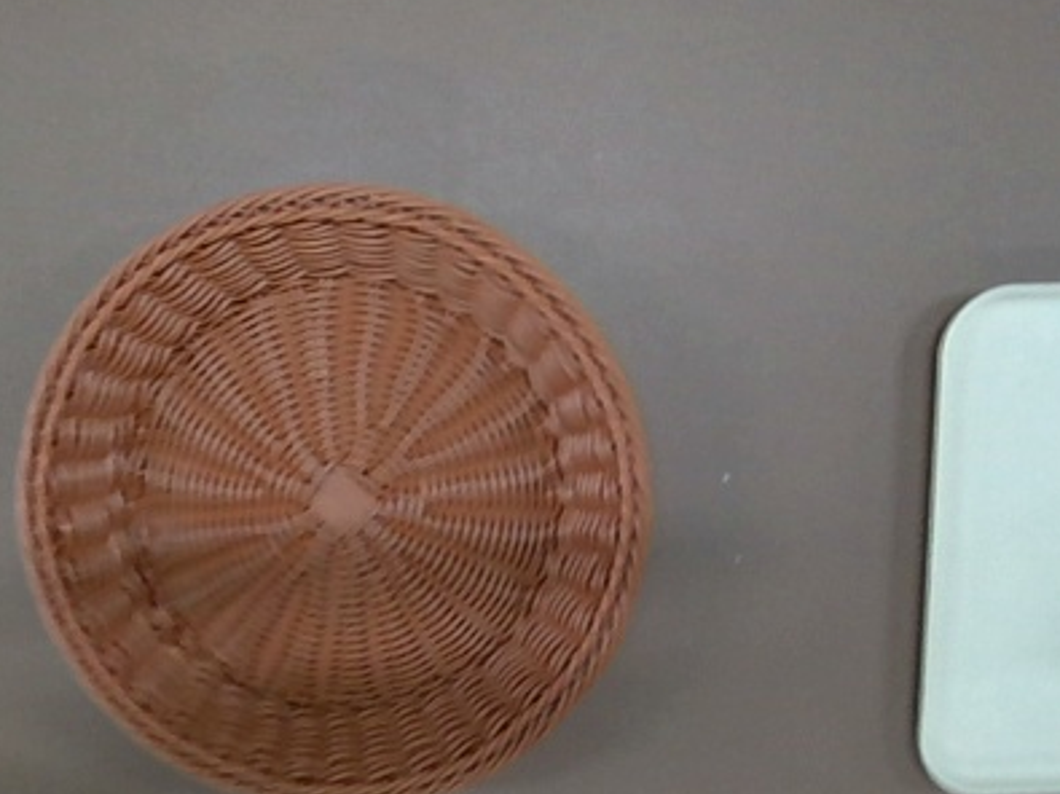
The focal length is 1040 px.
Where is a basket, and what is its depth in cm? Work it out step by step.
Position in the image: (336, 489)
Edges: (112, 274), (557, 720)
Span in pixels = sqrt((557 - 112)**2 + (720 - 274)**2) = 630 px
Physical span ~ 29.2 cm
Distance = focal length * physical span / span in pixels = 1040 * 29.2 / 630 = 48.2 cm
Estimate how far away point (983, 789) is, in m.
0.554
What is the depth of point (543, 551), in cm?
52.7
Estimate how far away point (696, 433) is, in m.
0.529
